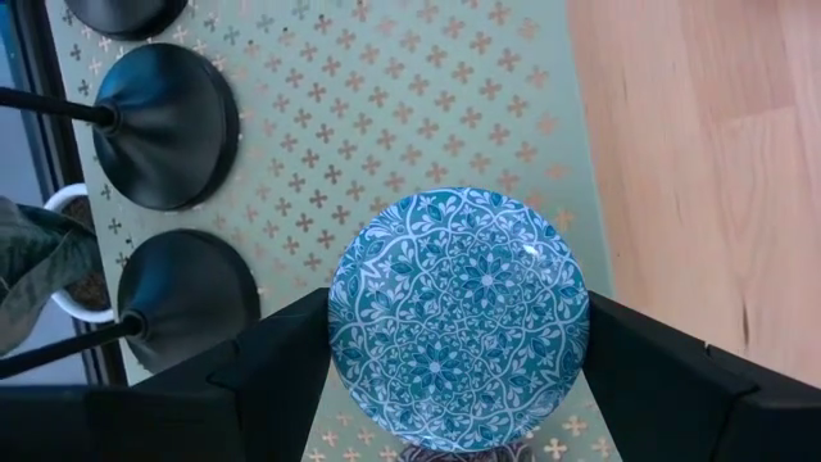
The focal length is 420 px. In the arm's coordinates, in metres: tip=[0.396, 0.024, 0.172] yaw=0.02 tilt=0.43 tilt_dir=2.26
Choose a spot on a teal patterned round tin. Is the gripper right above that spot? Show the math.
Teal patterned round tin: at (458, 318)
Going straight down, the gripper lands at: (452, 307)
Offset right in the image ≈ 0.004 m
Offset up in the image ≈ 0.000 m
Image right, in the arm's axes = (cos(yaw), sin(yaw)) = (cos(0.02), sin(0.02)) = (1.000, 0.020)
Image up, in the arm's axes = (-sin(yaw), cos(yaw)) = (-0.020, 1.000)
Move = offset right · image right + offset up · image up = 0.004 · (1.000, 0.020) + 0.000 · (-0.020, 1.000) = (0.004, 0.000) m
Target = tip + move = (0.396, 0.024) + (0.004, 0.000) = (0.400, 0.024) m
Distance to move = √(0.004² + 0.000²) = 0.004 m
Lined up (within 0.02 m)? 0.004 < 0.02, so yes
